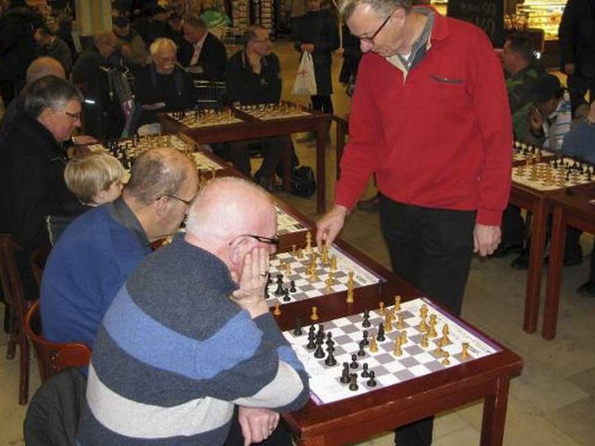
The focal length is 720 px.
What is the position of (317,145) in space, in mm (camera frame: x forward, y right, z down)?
(6175, 175, -673)

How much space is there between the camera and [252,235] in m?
1.78

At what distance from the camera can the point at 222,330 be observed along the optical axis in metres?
1.59

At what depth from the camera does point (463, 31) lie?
101 inches

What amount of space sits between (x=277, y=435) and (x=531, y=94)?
374 centimetres

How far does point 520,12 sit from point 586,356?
32.1ft

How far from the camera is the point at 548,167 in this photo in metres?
4.39

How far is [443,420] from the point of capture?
131 inches

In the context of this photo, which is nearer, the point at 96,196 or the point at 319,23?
the point at 96,196

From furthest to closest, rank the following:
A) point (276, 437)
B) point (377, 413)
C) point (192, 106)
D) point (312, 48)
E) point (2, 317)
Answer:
1. point (312, 48)
2. point (192, 106)
3. point (2, 317)
4. point (276, 437)
5. point (377, 413)

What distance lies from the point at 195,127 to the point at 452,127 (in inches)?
128

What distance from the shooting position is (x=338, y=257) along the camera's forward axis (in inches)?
117

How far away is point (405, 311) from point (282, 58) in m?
12.9

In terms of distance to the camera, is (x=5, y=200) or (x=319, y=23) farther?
(x=319, y=23)

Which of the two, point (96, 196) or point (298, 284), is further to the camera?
point (96, 196)

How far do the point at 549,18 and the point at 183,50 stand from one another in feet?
24.8

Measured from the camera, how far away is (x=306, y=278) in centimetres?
280

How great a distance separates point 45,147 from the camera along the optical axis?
363 centimetres

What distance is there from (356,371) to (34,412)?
0.92 m

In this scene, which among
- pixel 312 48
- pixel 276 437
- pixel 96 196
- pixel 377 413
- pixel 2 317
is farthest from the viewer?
pixel 312 48

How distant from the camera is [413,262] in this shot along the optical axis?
2878 mm

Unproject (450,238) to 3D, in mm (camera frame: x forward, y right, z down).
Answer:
(2727, 582, 57)

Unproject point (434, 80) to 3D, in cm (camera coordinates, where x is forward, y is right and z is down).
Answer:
(256, 49, -51)
